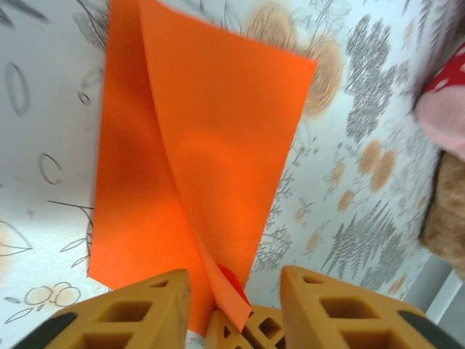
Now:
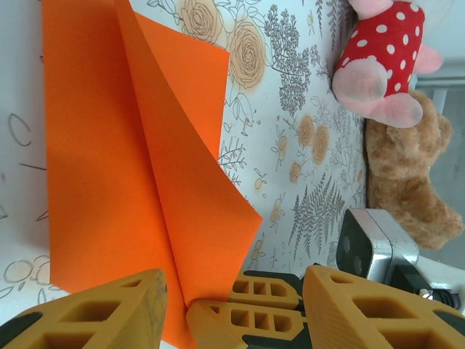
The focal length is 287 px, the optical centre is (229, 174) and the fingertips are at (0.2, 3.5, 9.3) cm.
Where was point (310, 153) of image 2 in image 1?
[368, 181]
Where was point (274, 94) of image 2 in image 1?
[340, 120]
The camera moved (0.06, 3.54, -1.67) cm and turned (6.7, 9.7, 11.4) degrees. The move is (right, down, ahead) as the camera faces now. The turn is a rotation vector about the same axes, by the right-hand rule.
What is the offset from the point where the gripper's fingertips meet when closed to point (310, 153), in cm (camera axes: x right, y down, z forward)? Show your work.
In image 1: (368, 181)
Lens distortion: small
With the camera's turn undone = (368, 181) rotated by (-6.7, -9.7, -11.4) degrees = (315, 192)
Disparity in y = 192 − 153 = 39 px
Pixels from centre = 192 − 174 = 18 px
Depth = (focal length × move down − pixels from centre × move ahead) ÷ disparity = (287 × 3.54 − 18 × (-1.67)) ÷ 39 = (1015.98 − (-30.06)) ÷ 39 = 1046.04 ÷ 39 = 26.8 cm
Right of the camera = (x − centre x) × depth ÷ focal length = (310 − 229) × 26.8 ÷ 287 = 7.6 cm
Down from the camera = (y − centre y) × depth ÷ focal length = (153 − 174) × 26.8 ÷ 287 = -2.0 cm
Offset = (right, down, depth) − fingertips = (7.6, -2.0, 26.8) − (0.2, 3.5, 9.3) = (7.4, -5.5, 17.5) cm
Would the fingertips close on that exact spot? no
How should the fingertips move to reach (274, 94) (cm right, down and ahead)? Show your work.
In image 1: (340, 120)
Lens distortion: small
With the camera's turn undone = (340, 120) rotated by (-6.7, -9.7, -11.4) degrees = (277, 141)
Disparity in y = 141 − 94 = 47 px
Pixels from centre = 141 − 174 = -33 px
Depth = (focal length × move down − pixels from centre × move ahead) ÷ disparity = (287 × 3.54 − (-33) × (-1.67)) ÷ 47 = (1015.98 − 55.11) ÷ 47 = 960.87 ÷ 47 = 20.4 cm
Right of the camera = (x − centre x) × depth ÷ focal length = (274 − 229) × 20.4 ÷ 287 = 3.2 cm
Down from the camera = (y − centre y) × depth ÷ focal length = (94 − 174) × 20.4 ÷ 287 = -5.7 cm
Offset = (right, down, depth) − fingertips = (3.2, -5.7, 20.4) − (0.2, 3.5, 9.3) = (3.0, -9.2, 11.1) cm
Would the fingertips close on that exact spot? no
